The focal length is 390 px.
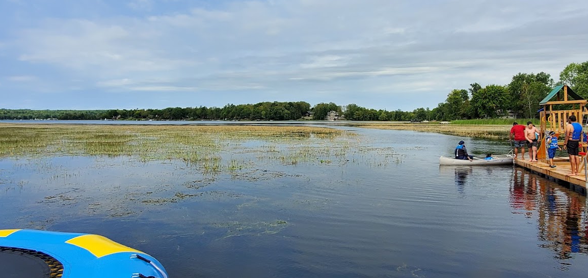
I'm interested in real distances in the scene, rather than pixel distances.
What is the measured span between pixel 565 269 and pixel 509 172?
12.3m

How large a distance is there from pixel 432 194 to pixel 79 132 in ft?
184

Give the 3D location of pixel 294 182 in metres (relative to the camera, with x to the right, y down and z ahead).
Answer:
(0.02, 1.73, 15.55)

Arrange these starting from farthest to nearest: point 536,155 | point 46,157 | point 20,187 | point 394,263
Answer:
point 46,157 > point 536,155 > point 20,187 > point 394,263

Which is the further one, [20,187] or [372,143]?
[372,143]

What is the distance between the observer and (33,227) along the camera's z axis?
10.0 meters

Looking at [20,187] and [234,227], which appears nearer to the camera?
[234,227]

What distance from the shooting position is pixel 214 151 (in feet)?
91.0

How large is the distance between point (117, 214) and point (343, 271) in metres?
7.03

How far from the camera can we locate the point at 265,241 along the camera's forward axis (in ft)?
28.9

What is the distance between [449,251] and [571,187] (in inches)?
346

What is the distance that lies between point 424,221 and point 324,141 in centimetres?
2849

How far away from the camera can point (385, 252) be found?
7922 millimetres

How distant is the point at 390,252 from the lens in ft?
26.0

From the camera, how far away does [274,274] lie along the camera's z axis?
23.6 feet

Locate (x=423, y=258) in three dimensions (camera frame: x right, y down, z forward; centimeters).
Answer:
(255, 236, 760)

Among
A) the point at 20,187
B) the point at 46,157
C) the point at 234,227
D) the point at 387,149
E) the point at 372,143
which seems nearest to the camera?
the point at 234,227

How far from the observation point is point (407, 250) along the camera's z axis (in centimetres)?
799

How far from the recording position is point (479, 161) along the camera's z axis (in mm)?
19919

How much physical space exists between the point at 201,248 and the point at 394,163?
14.4 m

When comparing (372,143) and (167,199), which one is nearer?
(167,199)

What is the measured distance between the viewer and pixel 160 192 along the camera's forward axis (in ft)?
45.7

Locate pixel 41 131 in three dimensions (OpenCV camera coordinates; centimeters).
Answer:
(-3741, -110, 5978)
